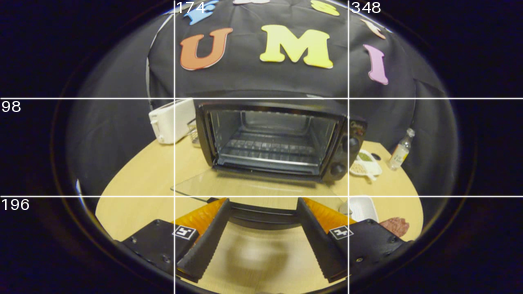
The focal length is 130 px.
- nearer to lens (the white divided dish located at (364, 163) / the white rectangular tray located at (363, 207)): the white rectangular tray
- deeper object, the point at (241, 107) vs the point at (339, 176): the point at (339, 176)
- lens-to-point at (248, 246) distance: 16.6 cm
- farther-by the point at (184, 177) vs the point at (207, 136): 4.3 cm
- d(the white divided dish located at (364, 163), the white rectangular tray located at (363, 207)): 20.9 cm
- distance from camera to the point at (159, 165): 33.6 cm
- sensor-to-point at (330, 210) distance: 10.2 cm
